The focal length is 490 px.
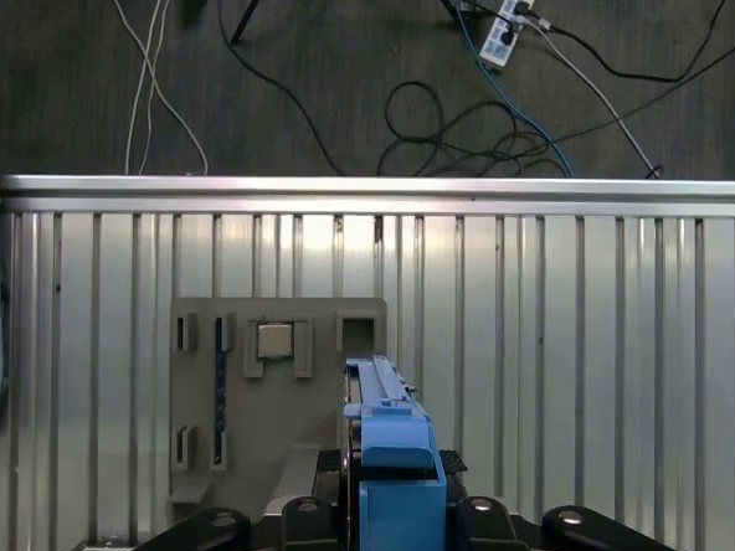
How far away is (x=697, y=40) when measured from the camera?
4.545ft

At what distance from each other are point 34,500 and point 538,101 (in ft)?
4.533

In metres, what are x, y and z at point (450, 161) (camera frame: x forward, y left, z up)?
(1.343, -0.222, 0.307)

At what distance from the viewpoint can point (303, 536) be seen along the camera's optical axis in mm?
96

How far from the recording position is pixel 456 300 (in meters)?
0.491

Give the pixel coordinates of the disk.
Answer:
(381, 396)

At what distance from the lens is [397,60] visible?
1347 mm

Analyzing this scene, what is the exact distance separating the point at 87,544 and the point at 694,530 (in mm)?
596

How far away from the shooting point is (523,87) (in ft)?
4.452

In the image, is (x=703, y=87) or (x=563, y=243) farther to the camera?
(x=703, y=87)

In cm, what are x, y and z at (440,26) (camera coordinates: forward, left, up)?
(135.2, -19.8, 67.9)

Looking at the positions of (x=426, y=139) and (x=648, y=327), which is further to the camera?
(x=426, y=139)

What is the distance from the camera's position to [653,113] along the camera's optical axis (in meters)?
1.373

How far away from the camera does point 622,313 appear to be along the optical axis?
492mm

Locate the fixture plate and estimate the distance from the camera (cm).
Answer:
(209, 478), 46.6 cm

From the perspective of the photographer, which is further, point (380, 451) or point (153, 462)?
point (153, 462)

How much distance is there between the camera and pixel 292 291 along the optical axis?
0.483 metres

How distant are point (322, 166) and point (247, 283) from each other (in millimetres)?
903

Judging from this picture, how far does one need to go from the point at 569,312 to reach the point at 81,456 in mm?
503

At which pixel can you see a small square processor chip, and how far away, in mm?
(278,340), 463 mm
